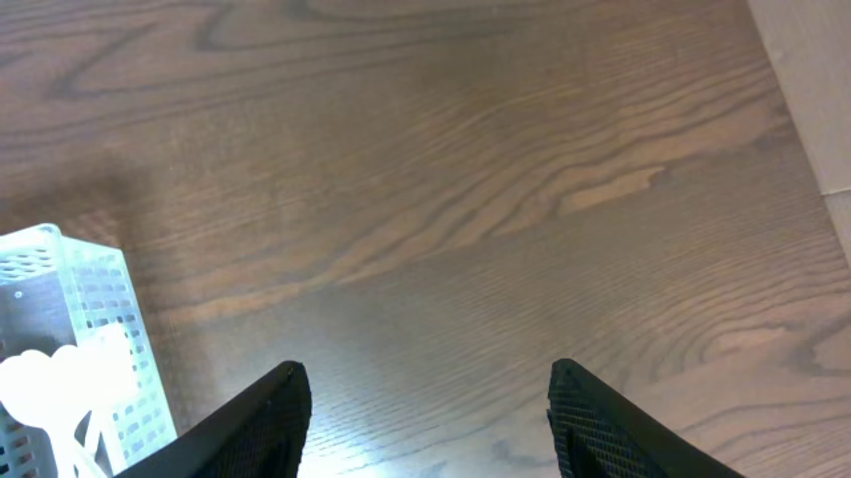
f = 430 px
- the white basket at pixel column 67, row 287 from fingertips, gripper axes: Left 246 millimetres; down 83 millimetres; forward 180 millimetres
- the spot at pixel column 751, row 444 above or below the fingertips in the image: Below
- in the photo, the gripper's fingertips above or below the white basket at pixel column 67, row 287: Below
